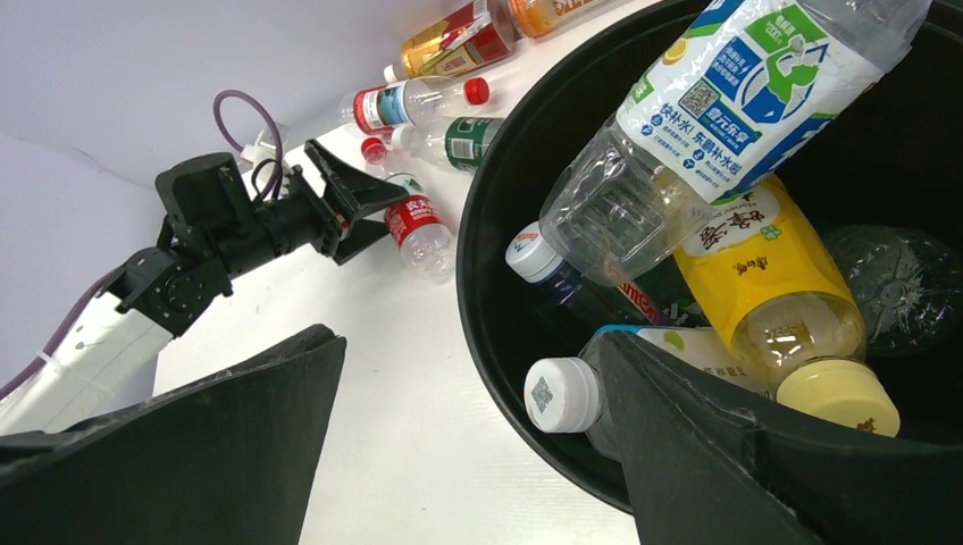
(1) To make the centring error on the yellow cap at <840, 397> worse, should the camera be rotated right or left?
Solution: left
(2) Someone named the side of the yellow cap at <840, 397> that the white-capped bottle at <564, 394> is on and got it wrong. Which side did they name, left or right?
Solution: right
